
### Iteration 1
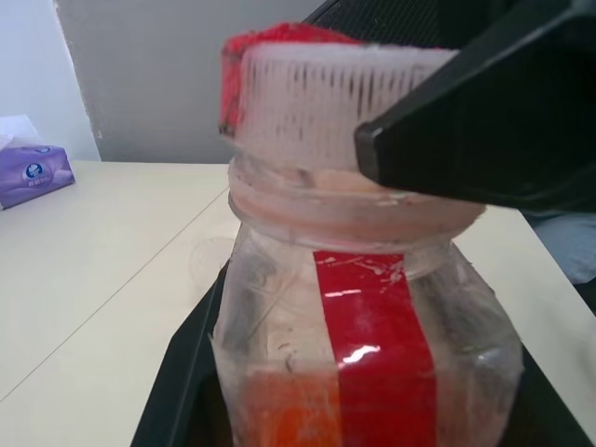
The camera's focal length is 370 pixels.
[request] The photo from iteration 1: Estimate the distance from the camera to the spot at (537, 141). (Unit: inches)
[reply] 2

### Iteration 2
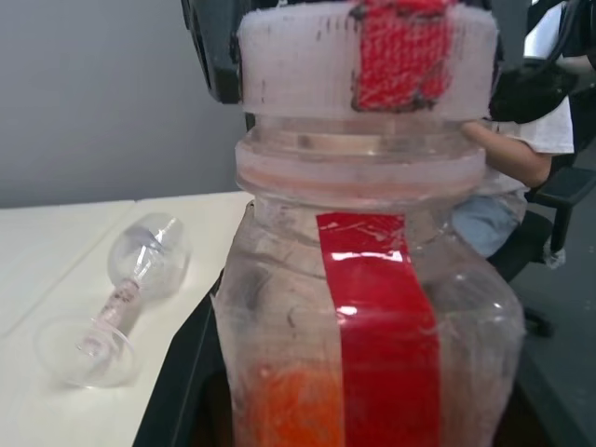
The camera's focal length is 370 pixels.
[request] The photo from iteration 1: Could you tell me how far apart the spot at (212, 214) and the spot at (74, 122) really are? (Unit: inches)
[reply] 19
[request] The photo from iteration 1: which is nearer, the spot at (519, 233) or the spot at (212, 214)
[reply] spot at (519, 233)
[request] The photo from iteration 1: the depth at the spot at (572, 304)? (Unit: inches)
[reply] 11
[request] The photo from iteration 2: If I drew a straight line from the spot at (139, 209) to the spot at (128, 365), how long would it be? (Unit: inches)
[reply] 13
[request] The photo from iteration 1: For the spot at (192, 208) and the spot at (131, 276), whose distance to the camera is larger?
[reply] spot at (192, 208)
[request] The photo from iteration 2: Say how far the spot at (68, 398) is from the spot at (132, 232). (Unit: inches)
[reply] 6
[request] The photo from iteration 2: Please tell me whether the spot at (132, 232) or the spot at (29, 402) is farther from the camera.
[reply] spot at (132, 232)
